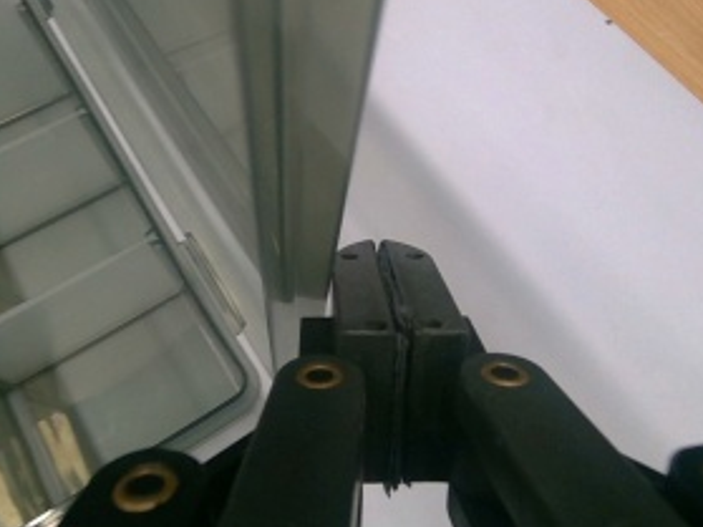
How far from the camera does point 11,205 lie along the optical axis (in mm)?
170

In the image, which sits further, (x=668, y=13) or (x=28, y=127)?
(x=668, y=13)

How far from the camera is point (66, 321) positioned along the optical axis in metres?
0.15

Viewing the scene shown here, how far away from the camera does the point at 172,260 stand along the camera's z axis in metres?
0.14

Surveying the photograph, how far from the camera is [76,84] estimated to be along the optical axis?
0.16m

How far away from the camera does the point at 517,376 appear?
0.235 feet

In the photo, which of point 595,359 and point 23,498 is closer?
point 23,498

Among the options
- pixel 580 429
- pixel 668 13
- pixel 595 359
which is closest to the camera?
pixel 580 429

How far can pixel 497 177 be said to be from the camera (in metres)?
0.21

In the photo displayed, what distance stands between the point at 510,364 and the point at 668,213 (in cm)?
16.8

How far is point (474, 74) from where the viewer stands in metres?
0.23

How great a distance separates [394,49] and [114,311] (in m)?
0.15

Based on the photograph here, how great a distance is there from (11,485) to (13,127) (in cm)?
12.9

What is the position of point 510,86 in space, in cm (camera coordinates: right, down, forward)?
(6.5, -7.3, 22.6)

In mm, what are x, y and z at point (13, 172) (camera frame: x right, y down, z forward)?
(-102, -27, 160)

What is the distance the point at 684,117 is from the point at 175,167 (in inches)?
7.97

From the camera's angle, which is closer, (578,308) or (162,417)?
(162,417)

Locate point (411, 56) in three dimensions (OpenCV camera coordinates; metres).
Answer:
(0.025, -0.087, 0.229)

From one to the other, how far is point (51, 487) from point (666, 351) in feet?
0.65

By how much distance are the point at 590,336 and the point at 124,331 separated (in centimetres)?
15.4

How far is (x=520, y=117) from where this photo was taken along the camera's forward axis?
0.22 metres

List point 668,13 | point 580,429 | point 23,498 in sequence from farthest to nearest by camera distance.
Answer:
point 668,13, point 23,498, point 580,429

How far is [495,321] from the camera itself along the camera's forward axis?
7.38 inches
